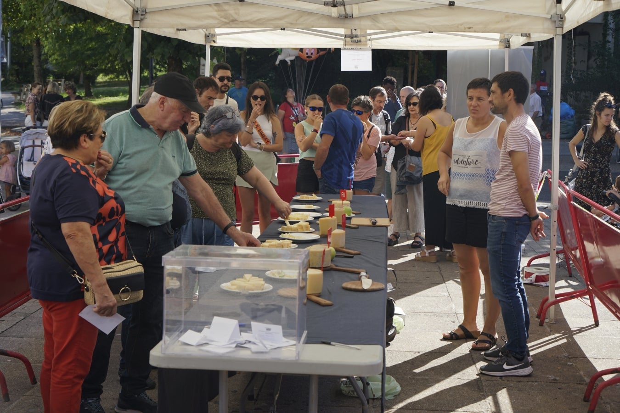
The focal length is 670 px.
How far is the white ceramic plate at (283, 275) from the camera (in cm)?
242.2
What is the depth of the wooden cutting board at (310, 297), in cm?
243.8
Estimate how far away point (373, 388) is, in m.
4.074
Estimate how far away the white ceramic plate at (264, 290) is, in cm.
250.4
